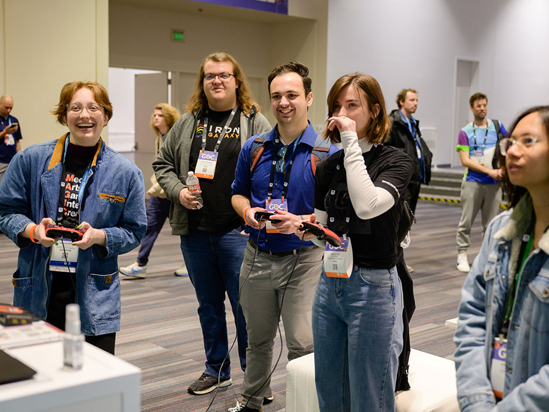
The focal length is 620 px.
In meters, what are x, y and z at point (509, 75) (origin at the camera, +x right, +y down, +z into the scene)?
(5.78, -3.20, 15.38)

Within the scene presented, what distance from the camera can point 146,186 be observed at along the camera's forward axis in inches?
447

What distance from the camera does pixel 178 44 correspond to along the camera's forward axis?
36.3 ft

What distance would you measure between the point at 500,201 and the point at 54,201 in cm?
511

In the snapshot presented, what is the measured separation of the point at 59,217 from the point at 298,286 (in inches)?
38.9

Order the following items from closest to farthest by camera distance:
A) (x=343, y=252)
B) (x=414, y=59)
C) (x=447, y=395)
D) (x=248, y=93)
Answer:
(x=343, y=252) < (x=447, y=395) < (x=248, y=93) < (x=414, y=59)

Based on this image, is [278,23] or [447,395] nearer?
[447,395]

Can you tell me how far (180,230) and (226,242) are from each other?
0.25 metres

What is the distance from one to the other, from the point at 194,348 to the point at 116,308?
172 centimetres

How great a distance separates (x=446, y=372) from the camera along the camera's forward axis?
8.48 ft

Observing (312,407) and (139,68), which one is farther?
(139,68)

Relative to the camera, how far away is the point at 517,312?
144cm

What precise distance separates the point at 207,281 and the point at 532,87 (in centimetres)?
1480

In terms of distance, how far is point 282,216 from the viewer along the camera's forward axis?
2.36 metres

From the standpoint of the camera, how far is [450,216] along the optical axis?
10666 mm

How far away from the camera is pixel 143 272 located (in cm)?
587

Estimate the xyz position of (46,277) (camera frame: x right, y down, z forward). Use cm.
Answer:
(-82, 25, 223)

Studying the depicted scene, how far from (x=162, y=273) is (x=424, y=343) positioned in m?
2.83

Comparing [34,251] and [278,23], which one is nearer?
[34,251]

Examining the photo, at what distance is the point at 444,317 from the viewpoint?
4.75 m

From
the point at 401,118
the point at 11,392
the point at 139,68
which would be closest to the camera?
the point at 11,392

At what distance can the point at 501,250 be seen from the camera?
4.94ft

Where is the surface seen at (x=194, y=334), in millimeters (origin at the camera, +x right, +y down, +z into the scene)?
(-542, 872, 4238)
